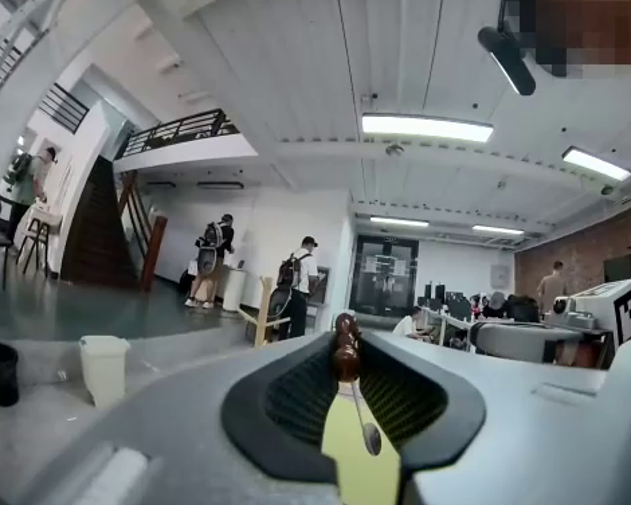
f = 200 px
In this image, the depth of the spot at [394, 169] is roughly 2.99 m.
In this image, the depth of the spot at [361, 172] is roughly 3.31 m.
In this image, the depth of the spot at [349, 57] is roughly 1.35 m.
